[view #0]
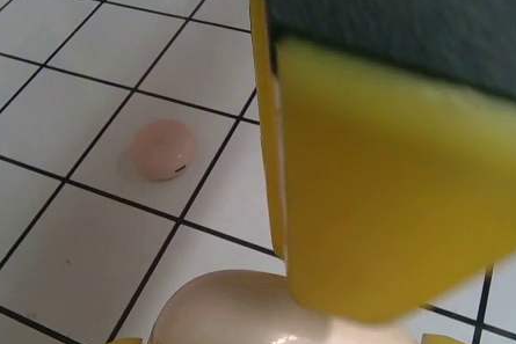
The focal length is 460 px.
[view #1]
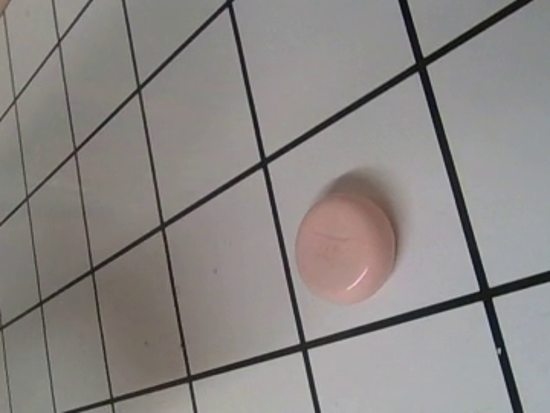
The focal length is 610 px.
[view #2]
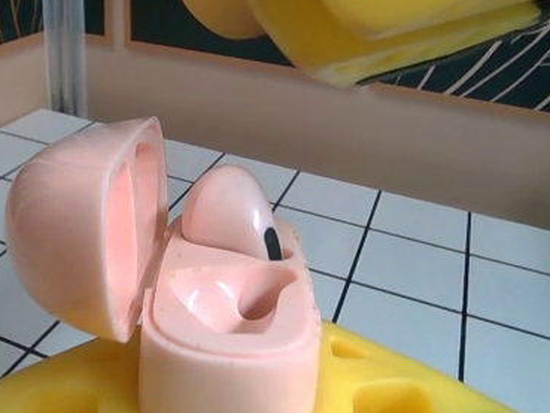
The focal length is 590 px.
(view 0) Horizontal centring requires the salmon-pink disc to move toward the right.
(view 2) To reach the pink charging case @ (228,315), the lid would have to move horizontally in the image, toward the right.
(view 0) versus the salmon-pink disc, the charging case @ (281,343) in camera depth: closer
